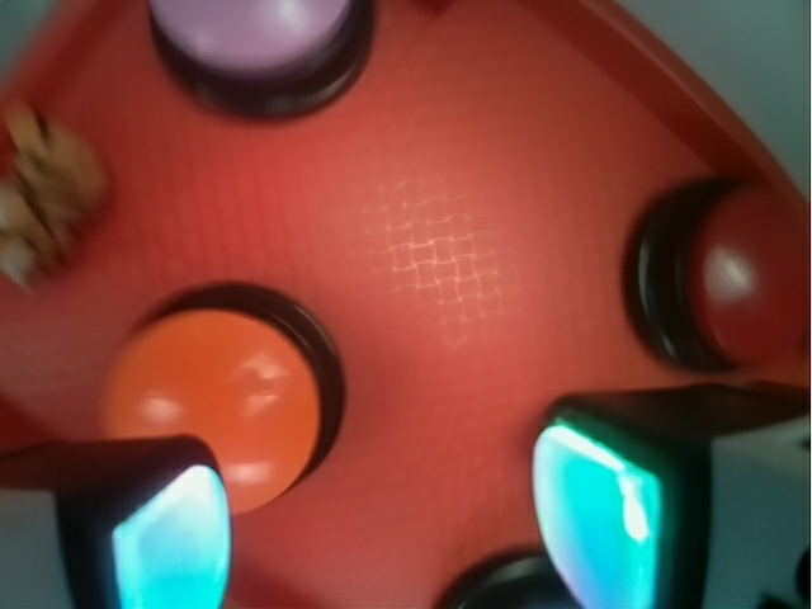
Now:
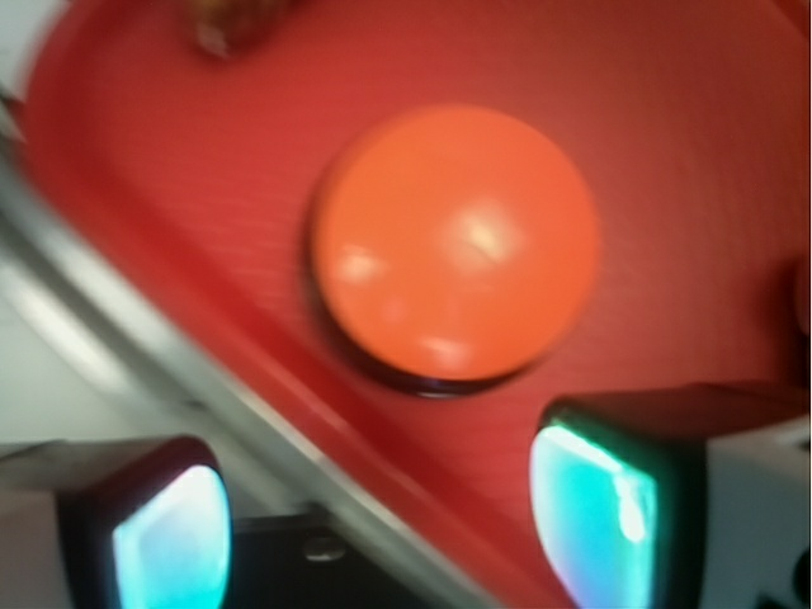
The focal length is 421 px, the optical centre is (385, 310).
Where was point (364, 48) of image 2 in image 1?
[154, 244]
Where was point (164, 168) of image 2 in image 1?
[18, 371]
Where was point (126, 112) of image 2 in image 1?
out of view
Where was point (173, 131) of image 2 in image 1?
[17, 340]
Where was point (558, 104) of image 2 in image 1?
[331, 272]
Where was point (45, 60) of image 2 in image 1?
out of view
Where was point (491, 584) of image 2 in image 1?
out of view
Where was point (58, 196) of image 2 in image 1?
out of view
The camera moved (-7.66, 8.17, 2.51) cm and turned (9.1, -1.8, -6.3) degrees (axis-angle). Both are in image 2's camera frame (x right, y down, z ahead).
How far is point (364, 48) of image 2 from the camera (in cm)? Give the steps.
In image 1: (154, 244)
Lens distortion: small
Corrected for the turn = (154, 244) rotated by (-9.1, 1.8, 6.3) degrees = (179, 288)
Shift in y = 288 − 48 = 240 px
Pixels from centre = 288 − 310 = -22 px
Depth = (focal length × move down − pixels from centre × move ahead) / shift = (421 × 8.17 − (-22) × 2.51) / 240 = (3439.57 − (-55.22)) / 240 = 3494.79 / 240 = 14.6 cm
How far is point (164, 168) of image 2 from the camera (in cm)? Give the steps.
In image 1: (18, 371)
Lens distortion: too large to triangulate
Estimated depth ≈ 13.6 cm
